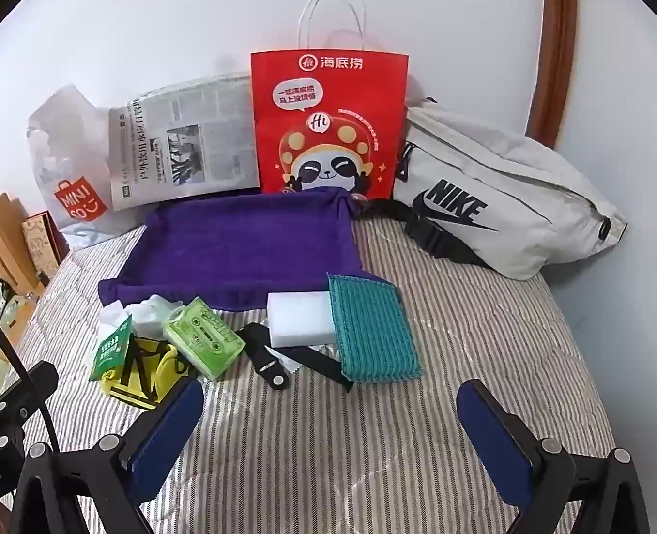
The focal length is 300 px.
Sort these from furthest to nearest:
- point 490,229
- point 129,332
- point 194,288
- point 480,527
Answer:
point 490,229 → point 194,288 → point 129,332 → point 480,527

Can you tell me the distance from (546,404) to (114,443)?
0.383 meters

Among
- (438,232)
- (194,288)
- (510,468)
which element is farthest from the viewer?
(438,232)

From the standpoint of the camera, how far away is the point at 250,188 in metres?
0.492

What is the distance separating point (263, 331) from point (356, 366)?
0.400 ft

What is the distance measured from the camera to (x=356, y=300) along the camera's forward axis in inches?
12.03

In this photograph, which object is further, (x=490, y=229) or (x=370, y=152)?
(x=370, y=152)

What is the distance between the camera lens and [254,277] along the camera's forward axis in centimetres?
38.6

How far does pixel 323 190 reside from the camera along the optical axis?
19.06 inches

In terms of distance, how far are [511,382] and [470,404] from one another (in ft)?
0.842

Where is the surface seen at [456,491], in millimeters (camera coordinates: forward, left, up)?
(194, -117, -200)

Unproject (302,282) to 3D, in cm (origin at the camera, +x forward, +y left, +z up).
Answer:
(34.0, 2.9, -1.8)

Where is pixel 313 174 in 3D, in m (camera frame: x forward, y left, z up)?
(0.474, 0.025, 0.154)

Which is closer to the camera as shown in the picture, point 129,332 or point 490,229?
point 129,332

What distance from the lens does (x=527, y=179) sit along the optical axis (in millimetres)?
334

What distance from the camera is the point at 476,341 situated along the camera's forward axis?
12.56 inches

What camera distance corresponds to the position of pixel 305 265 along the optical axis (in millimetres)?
403

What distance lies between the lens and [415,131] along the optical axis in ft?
1.384

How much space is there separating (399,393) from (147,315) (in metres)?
0.281

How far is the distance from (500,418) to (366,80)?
444mm

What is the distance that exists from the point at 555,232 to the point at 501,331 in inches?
6.17

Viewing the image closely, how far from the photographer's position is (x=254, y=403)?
26.5 cm

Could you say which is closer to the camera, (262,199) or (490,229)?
(490,229)
